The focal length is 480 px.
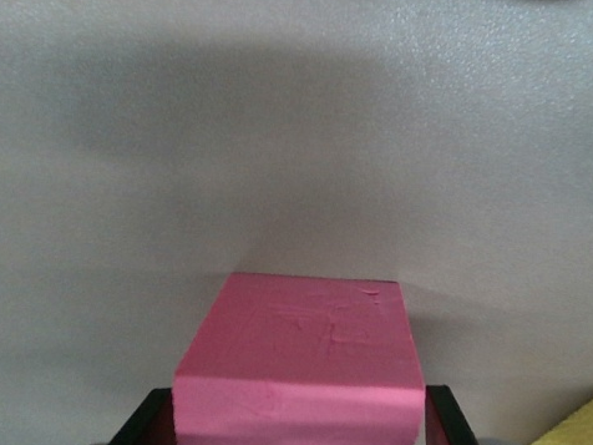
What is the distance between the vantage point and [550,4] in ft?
0.439

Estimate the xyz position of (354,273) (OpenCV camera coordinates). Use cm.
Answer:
(2.0, 1.8, 16.6)

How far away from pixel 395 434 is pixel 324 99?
0.097 metres

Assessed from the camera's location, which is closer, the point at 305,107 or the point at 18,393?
the point at 305,107

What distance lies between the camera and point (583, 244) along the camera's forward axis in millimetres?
154

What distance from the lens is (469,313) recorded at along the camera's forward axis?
0.166m

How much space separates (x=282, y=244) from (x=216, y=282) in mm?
28

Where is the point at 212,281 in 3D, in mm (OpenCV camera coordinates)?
(-29, 21, 172)

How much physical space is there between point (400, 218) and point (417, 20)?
6.1cm

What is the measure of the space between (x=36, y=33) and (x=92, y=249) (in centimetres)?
7.0

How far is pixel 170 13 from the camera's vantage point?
14.6 centimetres

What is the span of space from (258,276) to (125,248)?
4.7 centimetres

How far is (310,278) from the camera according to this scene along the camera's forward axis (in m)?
0.168

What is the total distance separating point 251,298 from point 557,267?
0.103 meters

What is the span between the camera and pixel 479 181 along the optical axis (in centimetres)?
15.1

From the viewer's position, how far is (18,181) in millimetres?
167

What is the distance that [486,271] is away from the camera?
0.160 m

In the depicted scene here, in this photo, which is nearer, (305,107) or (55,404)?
(305,107)

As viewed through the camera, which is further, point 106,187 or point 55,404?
point 55,404

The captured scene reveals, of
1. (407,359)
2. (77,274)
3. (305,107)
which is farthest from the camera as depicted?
(77,274)

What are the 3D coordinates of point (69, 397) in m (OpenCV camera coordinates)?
(-0.088, 0.068, 0.192)

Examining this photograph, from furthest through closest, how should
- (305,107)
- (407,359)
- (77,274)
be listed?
(77,274), (305,107), (407,359)

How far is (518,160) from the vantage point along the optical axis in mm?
148
